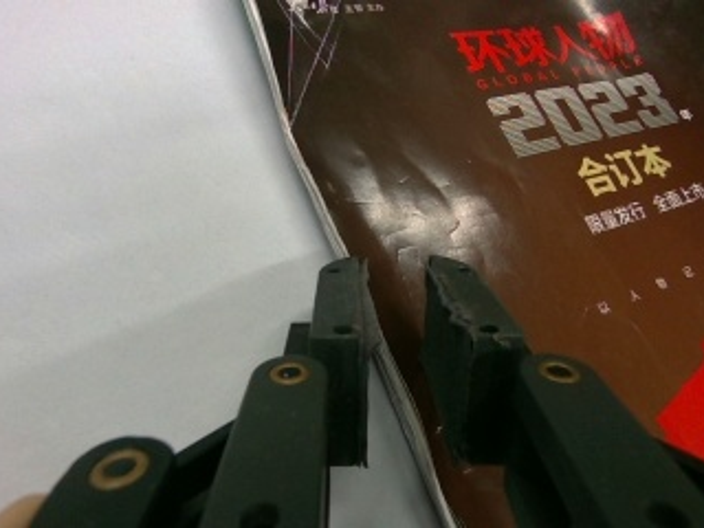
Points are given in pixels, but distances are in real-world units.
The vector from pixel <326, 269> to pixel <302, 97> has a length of 5 cm.
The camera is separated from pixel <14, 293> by 10 cm.
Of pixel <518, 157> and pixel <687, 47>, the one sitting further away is pixel <687, 47>.
